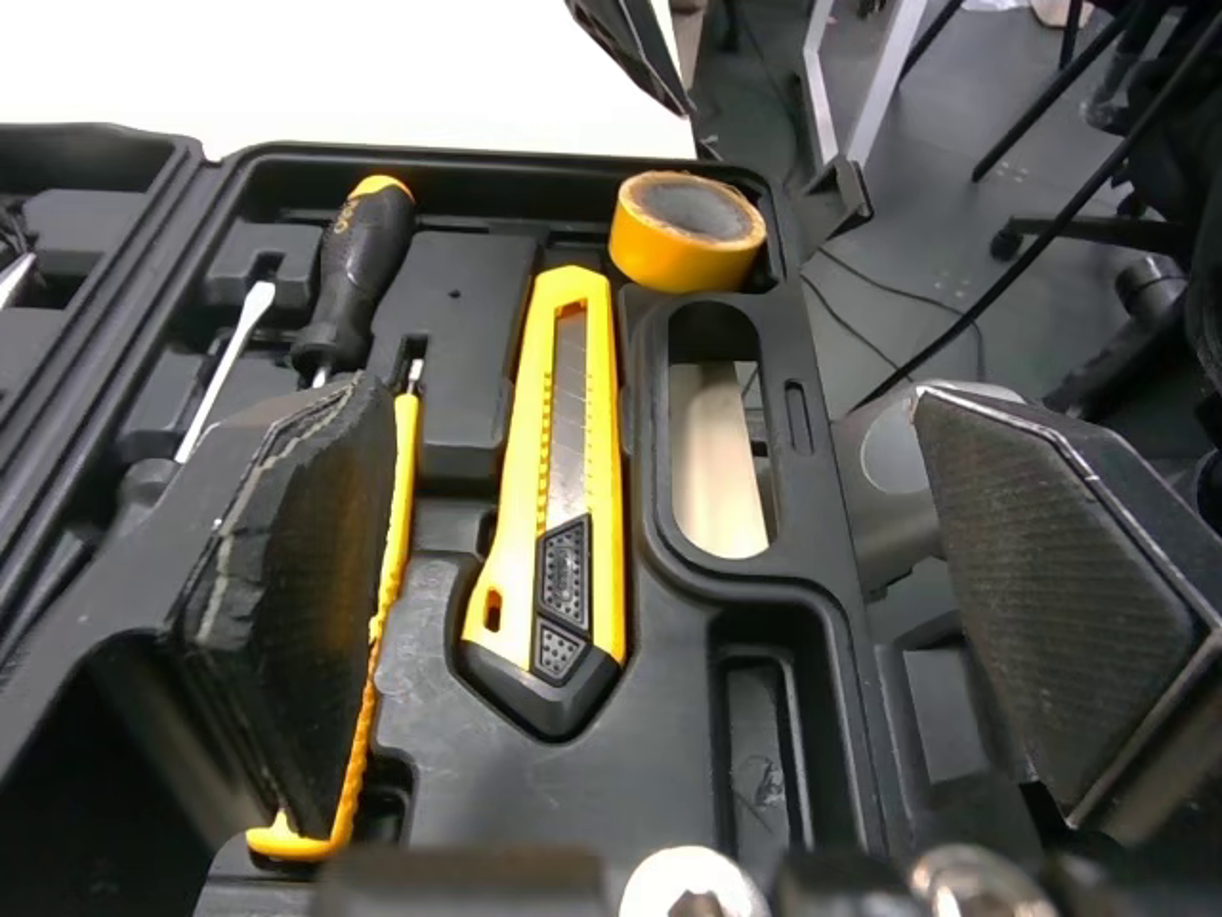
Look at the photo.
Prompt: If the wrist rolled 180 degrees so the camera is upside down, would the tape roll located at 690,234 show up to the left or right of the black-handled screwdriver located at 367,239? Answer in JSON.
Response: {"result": "left"}

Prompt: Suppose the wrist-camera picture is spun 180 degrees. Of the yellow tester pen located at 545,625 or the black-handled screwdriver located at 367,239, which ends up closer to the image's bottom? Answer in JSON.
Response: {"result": "the black-handled screwdriver"}

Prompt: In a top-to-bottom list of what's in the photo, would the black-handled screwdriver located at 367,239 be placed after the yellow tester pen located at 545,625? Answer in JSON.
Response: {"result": "no"}

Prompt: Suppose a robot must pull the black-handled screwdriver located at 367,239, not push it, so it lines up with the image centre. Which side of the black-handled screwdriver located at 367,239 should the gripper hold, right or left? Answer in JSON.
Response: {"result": "right"}

